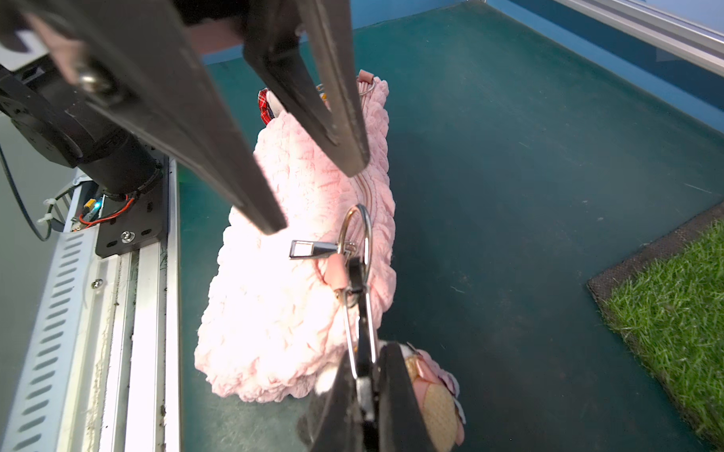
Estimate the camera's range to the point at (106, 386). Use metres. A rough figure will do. 0.23
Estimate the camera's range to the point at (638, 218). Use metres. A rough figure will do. 0.31
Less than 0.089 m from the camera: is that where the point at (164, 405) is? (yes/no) No.
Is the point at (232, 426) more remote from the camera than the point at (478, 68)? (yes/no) No.
